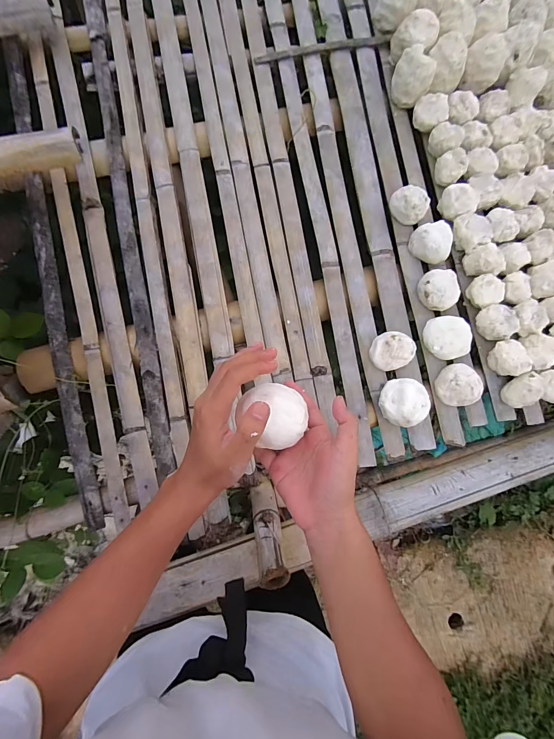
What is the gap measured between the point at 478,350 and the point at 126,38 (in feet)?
3.331

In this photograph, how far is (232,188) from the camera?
28.35 inches

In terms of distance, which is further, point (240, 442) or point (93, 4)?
point (93, 4)

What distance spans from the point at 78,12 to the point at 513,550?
1.922m

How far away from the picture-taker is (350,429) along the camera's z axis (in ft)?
1.180

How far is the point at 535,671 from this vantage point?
1.069m

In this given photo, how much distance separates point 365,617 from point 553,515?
1253 mm

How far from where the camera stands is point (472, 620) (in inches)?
44.04

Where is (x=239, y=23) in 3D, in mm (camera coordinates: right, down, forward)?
(-86, -780, 772)

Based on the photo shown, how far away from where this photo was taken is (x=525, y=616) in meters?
1.117

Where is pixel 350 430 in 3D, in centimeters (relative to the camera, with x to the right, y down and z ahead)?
(7.7, 6.4, 35.9)

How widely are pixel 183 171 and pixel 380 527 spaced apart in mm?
803

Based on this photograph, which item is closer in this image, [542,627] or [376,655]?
[376,655]

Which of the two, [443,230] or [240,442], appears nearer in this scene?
[240,442]

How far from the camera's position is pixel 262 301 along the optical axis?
0.691 m

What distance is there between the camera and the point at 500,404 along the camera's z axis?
67.6cm

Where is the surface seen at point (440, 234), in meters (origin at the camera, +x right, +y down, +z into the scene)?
(0.323, -0.267, 0.676)

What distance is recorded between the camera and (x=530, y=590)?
113.7 centimetres

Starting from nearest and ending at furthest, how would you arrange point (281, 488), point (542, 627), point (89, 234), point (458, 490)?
point (281, 488) → point (458, 490) → point (89, 234) → point (542, 627)

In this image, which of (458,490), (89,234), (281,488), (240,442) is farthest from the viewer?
(89,234)

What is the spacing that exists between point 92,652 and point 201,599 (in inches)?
11.62

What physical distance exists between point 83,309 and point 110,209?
0.215 metres

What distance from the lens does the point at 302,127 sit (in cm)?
74.4
